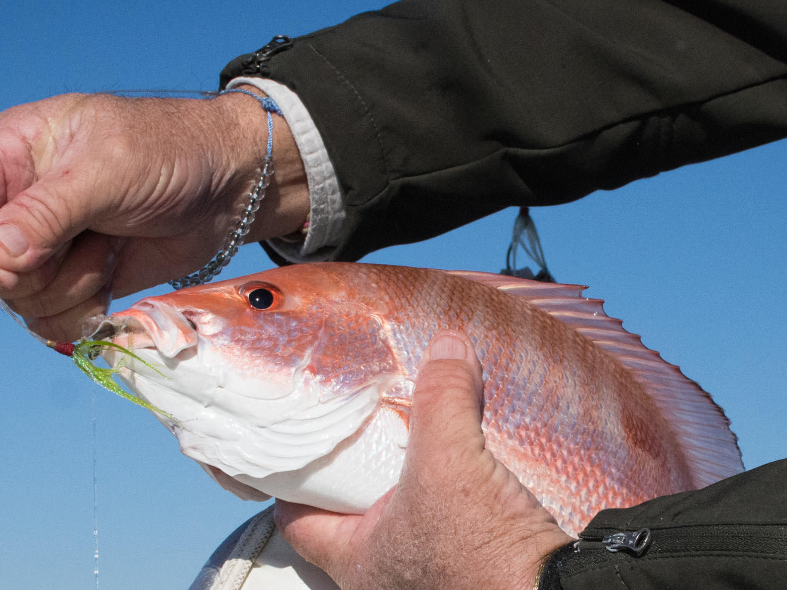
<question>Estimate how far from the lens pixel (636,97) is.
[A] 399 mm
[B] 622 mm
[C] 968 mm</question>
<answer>[C] 968 mm</answer>
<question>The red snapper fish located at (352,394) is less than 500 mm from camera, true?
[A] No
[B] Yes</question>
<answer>[A] No</answer>
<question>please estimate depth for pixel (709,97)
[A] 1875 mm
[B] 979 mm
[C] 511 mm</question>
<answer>[B] 979 mm</answer>
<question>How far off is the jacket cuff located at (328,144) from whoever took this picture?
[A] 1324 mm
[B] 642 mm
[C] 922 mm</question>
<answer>[C] 922 mm</answer>
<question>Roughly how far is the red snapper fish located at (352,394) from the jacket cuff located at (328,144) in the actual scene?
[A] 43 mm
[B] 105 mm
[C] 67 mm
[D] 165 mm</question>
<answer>[D] 165 mm</answer>
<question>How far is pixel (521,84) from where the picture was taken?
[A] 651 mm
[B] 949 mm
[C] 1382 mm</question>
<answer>[B] 949 mm</answer>
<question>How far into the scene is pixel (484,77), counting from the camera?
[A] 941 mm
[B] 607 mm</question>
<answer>[A] 941 mm</answer>
